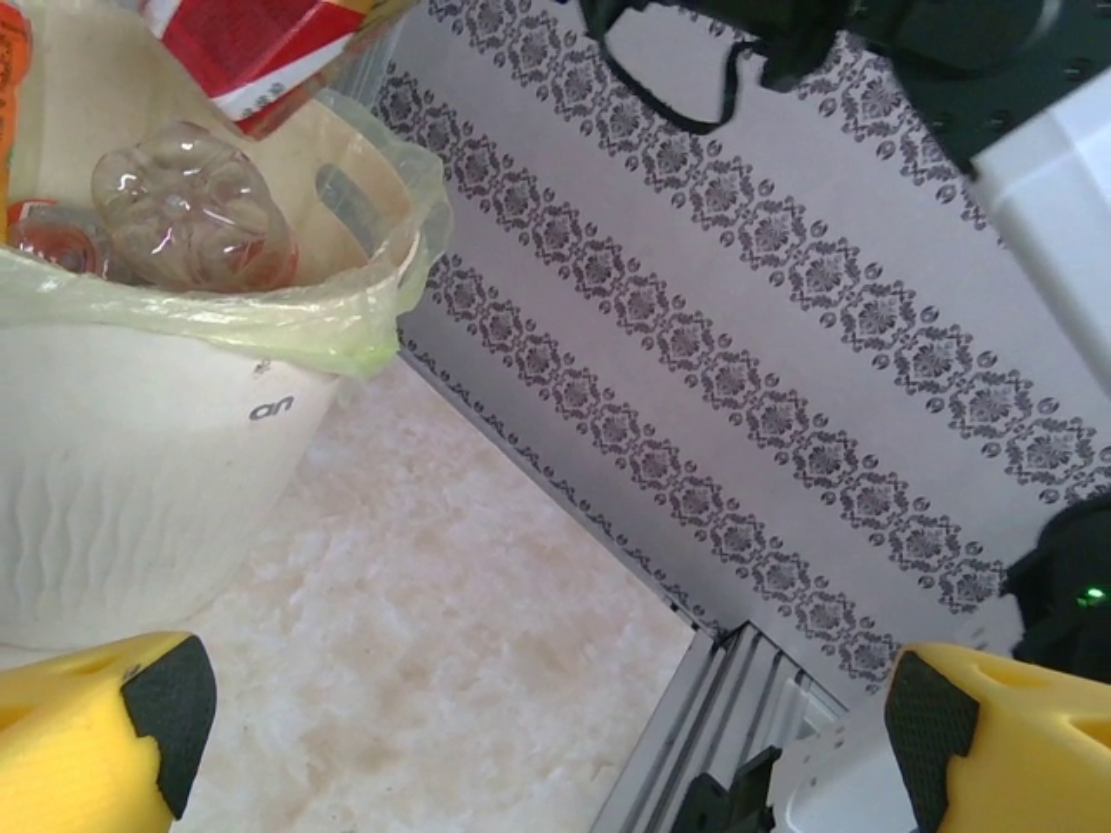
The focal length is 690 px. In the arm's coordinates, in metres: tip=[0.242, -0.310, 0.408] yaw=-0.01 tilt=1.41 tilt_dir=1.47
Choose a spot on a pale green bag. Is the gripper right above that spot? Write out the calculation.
Pale green bag: at (330, 320)
Going straight down, the gripper lands: below the picture
Gap right in the picture ≈ -0.055 m
Gap up in the picture ≈ 0.202 m
Picture right, in the arm's axes = (cos(yaw), sin(yaw)) = (cos(-0.01), sin(-0.01)) = (1.000, -0.010)
Picture up, in the arm's axes = (-sin(yaw), cos(yaw)) = (0.010, 1.000)
Move = gap right × picture right + gap up × picture up = -0.055 × (1.000, -0.010) + 0.202 × (0.010, 1.000) = (-0.053, 0.203) m
New position = tip + move = (0.242, -0.310) + (-0.053, 0.203) = (0.189, -0.107) m
Length of the move = √((-0.053)² + 0.203²) = 0.210 m
Lined up (within 0.02 m)? 0.210 ≥ 0.02, so no
